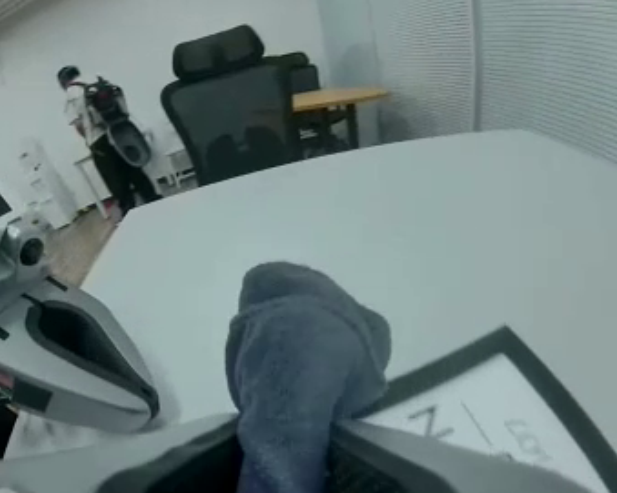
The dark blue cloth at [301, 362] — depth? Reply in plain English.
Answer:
Estimated at 0.08 metres.
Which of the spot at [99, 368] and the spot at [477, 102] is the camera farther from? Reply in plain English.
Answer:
It would be the spot at [477, 102].
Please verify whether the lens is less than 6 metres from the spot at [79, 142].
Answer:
Yes
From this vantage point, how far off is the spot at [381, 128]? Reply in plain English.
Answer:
Roughly 2.41 metres.
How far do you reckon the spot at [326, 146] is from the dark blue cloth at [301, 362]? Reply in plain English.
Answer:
roughly 2.60 metres
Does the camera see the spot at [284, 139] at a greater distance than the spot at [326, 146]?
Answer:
No
